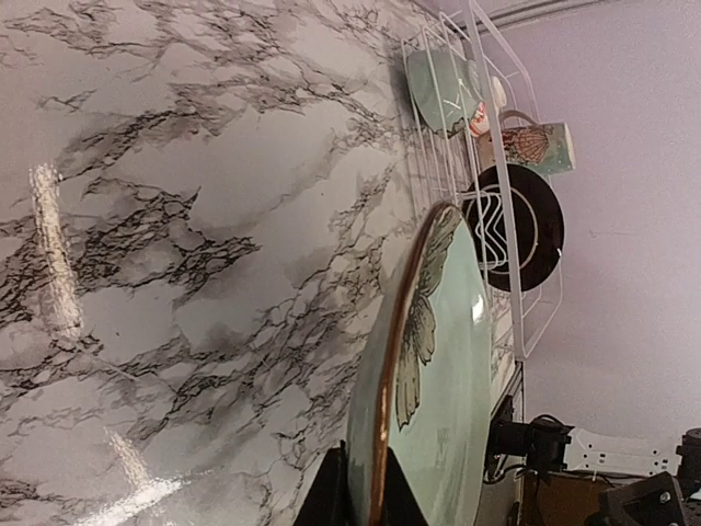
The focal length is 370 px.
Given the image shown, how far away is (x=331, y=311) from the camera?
0.30m

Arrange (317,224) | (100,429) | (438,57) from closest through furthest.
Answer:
(100,429) < (317,224) < (438,57)

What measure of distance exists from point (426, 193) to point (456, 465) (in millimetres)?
332

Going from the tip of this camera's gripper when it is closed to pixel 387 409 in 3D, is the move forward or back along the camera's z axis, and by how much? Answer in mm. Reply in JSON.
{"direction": "back", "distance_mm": 24}

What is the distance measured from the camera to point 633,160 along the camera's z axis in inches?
20.62

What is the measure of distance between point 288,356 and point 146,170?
159mm

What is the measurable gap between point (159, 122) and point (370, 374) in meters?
0.20

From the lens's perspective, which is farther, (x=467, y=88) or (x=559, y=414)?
(x=559, y=414)

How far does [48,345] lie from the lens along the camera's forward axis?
0.444ft

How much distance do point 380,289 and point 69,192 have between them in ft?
0.89

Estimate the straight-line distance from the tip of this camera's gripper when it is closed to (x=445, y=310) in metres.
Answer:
0.09

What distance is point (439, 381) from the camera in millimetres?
160

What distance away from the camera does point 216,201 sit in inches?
8.63

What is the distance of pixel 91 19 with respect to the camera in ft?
0.47

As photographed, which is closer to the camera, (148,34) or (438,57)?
(148,34)

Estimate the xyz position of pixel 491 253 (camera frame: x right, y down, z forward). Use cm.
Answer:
(15.4, -1.9, 40.6)

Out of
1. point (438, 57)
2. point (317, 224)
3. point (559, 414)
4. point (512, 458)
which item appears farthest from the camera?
point (559, 414)

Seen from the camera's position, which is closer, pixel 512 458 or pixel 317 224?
pixel 317 224

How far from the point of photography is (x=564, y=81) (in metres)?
0.56

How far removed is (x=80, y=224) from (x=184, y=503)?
17.4 cm

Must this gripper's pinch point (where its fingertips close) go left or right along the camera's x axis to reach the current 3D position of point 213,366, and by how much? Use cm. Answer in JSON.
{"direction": "left", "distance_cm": 9.0}

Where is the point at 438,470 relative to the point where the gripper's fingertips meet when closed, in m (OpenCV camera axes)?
(0.038, 0.043, 0.065)

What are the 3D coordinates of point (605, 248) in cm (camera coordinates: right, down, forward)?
(47.3, -4.2, 59.7)

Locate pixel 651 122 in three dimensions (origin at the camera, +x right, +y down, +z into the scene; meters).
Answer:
(0.528, -0.266, 0.482)

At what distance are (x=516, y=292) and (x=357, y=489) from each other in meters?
0.30

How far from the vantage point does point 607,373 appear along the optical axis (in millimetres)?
638

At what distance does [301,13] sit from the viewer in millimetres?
282
